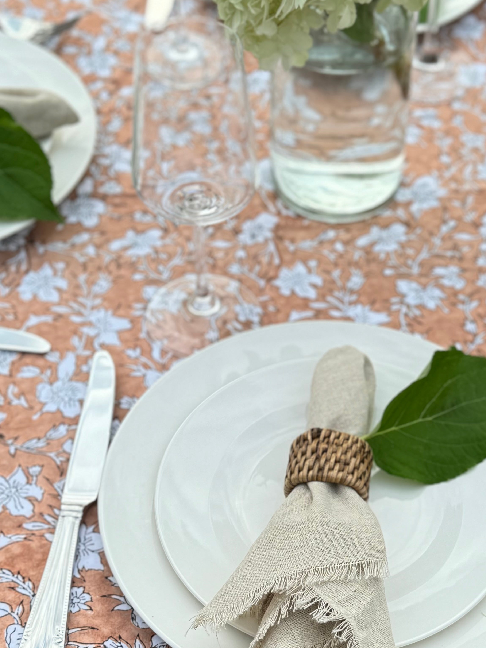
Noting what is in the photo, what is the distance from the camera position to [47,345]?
867 millimetres

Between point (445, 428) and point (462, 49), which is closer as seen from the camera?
point (445, 428)

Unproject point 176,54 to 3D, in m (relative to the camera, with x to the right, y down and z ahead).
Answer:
(-0.08, -0.31, 1.17)

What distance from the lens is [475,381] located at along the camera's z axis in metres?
0.75

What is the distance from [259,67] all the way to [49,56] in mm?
424

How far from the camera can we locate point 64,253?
952 mm

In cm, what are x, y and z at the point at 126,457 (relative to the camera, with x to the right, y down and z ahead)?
(-9, 10, 75)

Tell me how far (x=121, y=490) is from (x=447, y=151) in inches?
21.6

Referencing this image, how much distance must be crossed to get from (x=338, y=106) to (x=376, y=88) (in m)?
0.04

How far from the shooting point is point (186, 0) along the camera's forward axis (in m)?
1.23

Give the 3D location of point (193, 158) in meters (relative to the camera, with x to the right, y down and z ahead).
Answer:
(-0.04, -0.15, 0.87)

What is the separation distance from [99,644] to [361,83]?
1.77 ft

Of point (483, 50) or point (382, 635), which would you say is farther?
point (483, 50)

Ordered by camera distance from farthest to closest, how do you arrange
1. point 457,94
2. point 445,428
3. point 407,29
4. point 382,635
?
point 457,94, point 407,29, point 445,428, point 382,635

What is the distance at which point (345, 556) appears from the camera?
0.60 m

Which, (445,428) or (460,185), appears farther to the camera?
(460,185)

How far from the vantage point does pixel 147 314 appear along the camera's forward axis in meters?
0.90

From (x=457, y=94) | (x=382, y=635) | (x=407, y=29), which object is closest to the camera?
(x=382, y=635)

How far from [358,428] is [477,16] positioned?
0.70 m

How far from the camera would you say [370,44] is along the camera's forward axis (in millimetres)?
871

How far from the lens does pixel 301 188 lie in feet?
3.21

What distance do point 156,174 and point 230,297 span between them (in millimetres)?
139

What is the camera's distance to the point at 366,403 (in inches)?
29.2
